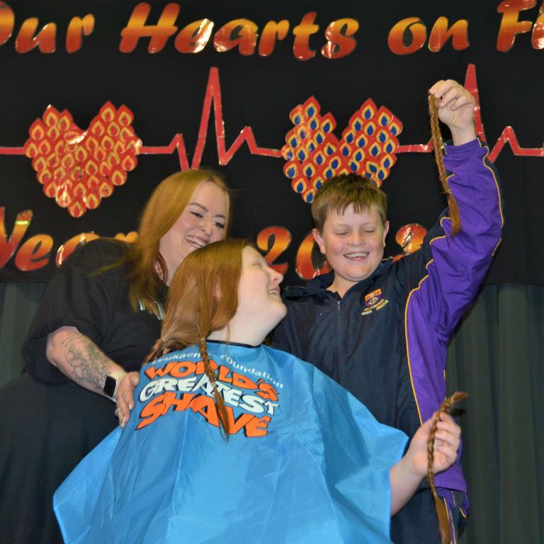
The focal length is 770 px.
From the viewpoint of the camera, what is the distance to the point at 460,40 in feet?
9.87

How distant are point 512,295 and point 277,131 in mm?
1122

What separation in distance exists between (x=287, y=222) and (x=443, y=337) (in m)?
1.05

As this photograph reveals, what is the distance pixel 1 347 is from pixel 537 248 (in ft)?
7.19

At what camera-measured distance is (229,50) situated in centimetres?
314

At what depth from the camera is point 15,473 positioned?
2.00 metres

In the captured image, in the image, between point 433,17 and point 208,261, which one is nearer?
point 208,261

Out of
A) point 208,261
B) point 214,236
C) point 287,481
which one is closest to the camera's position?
point 287,481

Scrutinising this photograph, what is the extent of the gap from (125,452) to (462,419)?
1681 mm

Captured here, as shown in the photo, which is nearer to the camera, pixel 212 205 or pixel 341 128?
pixel 212 205

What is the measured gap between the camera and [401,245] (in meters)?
2.91

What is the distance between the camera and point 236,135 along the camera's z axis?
10.1 feet

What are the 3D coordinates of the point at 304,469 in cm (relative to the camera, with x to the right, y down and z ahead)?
(7, 40, 155)

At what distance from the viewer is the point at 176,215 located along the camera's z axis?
2.33m

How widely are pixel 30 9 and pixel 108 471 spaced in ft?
7.53

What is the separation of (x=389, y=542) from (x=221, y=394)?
46 cm

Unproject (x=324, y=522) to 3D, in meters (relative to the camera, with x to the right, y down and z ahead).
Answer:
(0.10, 0.48, 1.45)

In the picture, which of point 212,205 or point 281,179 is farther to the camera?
point 281,179

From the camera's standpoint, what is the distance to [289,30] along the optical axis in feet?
10.2

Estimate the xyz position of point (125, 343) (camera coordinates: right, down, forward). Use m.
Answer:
(-0.40, 0.19, 2.07)

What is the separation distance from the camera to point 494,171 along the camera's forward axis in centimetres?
192

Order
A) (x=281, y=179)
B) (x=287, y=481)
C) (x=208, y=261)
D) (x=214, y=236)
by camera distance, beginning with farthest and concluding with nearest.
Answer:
1. (x=281, y=179)
2. (x=214, y=236)
3. (x=208, y=261)
4. (x=287, y=481)

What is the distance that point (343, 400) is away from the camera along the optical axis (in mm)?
1791
